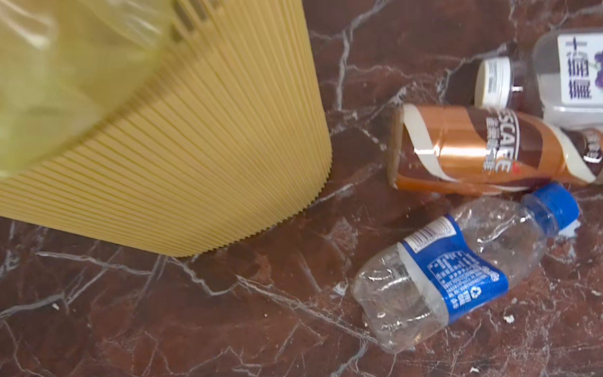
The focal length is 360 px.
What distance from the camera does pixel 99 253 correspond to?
0.353 meters

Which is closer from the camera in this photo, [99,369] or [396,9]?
[99,369]

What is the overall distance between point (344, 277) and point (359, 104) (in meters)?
0.149

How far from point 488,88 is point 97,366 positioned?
391mm

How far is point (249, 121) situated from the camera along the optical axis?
0.562 ft

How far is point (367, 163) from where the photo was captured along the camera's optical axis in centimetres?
31.2

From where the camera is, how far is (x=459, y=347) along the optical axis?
24.4 centimetres

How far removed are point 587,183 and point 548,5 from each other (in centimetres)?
16.4

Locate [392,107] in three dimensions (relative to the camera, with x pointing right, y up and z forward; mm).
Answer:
(82, 66, 325)

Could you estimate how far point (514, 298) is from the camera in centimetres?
24.6

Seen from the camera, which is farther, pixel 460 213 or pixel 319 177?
pixel 319 177

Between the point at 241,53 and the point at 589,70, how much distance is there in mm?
247

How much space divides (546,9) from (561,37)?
7.8 centimetres

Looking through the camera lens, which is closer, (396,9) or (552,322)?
(552,322)

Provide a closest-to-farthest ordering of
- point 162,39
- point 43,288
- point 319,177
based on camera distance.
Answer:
1. point 162,39
2. point 319,177
3. point 43,288

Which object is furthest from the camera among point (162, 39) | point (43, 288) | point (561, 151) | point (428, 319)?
point (43, 288)

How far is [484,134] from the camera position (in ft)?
0.765

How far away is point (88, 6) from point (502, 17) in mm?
350

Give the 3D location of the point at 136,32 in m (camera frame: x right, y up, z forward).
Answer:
(-0.038, 0.033, 0.087)

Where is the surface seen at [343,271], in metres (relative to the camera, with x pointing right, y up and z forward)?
(0.035, -0.065, 0.285)

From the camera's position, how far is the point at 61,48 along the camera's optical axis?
77 millimetres

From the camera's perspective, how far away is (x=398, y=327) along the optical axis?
212 mm

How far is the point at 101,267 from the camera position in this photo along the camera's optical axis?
34.6 cm
